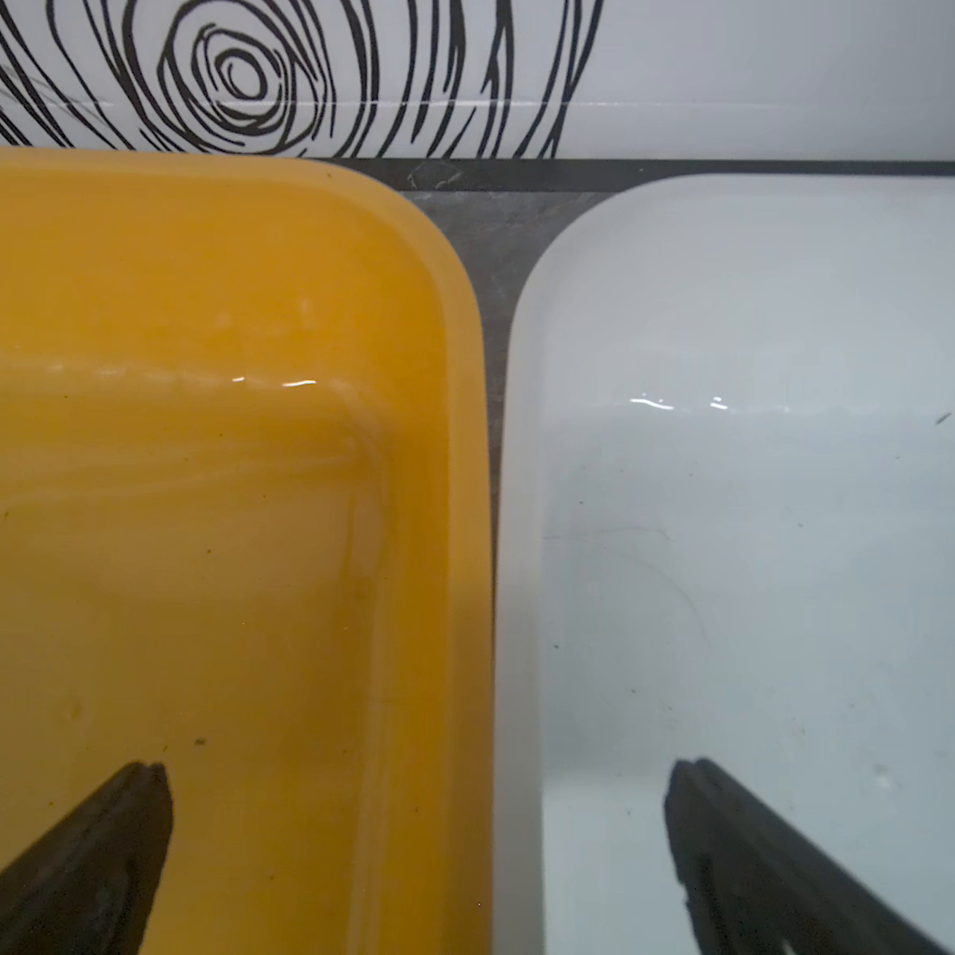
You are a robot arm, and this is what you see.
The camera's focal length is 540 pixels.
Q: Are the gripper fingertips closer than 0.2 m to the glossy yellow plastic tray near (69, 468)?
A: yes
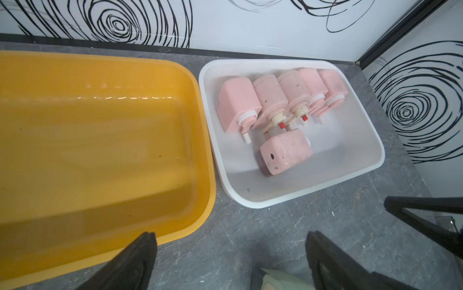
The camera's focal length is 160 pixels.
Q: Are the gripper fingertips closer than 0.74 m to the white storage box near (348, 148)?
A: yes
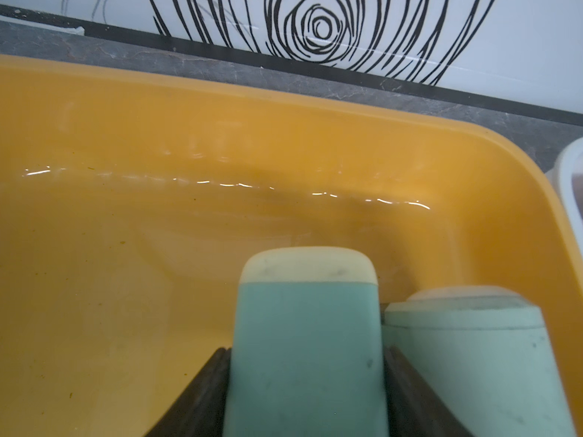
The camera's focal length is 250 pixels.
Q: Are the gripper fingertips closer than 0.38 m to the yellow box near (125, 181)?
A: yes
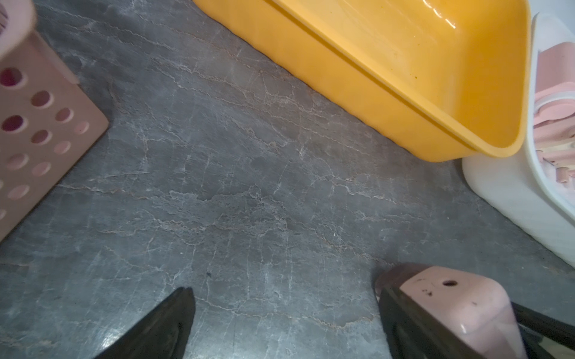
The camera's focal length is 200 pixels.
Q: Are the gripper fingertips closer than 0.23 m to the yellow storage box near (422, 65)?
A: no
